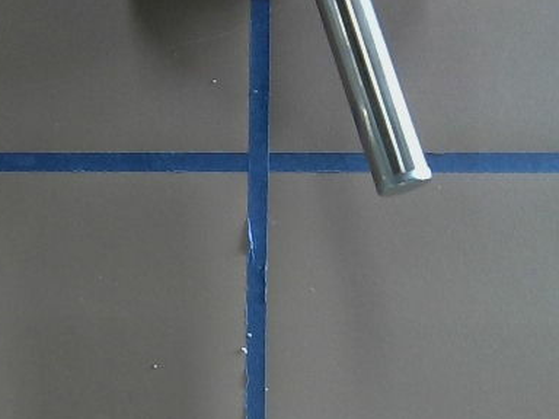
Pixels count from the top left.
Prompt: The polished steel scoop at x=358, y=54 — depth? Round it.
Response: About 24cm.

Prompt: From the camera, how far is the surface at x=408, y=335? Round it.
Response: About 34cm.

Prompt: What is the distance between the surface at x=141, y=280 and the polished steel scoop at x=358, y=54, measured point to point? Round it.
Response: About 17cm.

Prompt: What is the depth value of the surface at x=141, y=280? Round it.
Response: About 34cm.

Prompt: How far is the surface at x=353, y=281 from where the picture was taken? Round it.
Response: About 34cm.

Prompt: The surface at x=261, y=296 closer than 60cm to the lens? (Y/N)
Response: Y.

